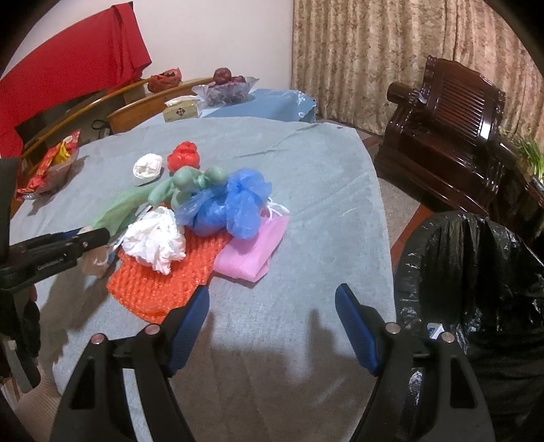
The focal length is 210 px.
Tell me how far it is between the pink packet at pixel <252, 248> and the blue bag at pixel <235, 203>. 40 millimetres or so.
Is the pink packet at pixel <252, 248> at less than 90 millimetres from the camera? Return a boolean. false
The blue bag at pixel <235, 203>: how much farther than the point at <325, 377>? The blue bag at pixel <235, 203> sits 55 millimetres further back.
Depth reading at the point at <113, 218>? 174 millimetres, roughly.
